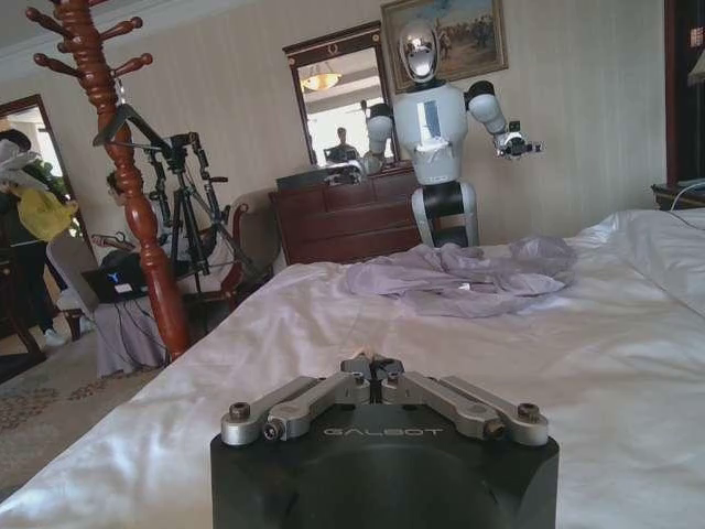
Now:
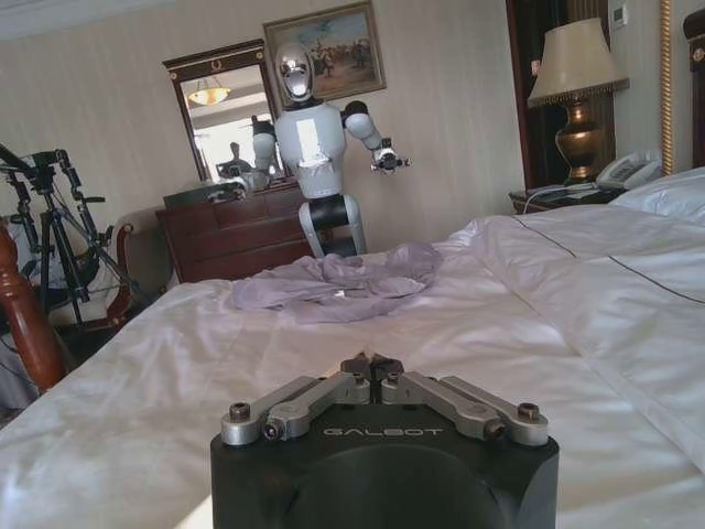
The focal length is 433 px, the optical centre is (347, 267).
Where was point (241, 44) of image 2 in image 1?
[358, 27]
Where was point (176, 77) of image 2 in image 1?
[294, 63]
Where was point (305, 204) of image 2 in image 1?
[419, 190]
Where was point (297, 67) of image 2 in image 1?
[422, 46]
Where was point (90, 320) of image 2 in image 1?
[207, 291]
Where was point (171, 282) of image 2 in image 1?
[277, 261]
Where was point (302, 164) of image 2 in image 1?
[420, 148]
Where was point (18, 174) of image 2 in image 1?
[158, 155]
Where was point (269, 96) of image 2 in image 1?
[383, 79]
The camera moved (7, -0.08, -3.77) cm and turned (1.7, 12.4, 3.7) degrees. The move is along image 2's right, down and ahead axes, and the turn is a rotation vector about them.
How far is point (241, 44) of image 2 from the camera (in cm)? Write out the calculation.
In image 1: (358, 27)
Lens distortion: small
Without the rotation = (358, 27) rotated by (-1.7, -12.4, -3.7) degrees = (249, 41)
Parallax in x = 249 - 241 = 8 px, too small to triangulate
Depth ~ 312.9 cm
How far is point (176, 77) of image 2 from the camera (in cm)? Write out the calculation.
In image 1: (294, 63)
Lens distortion: small
Without the rotation = (294, 63) rotated by (-1.7, -12.4, -3.7) degrees = (183, 75)
Parallax in x = 183 - 176 = 7 px, too small to triangulate
Depth ~ 318.1 cm
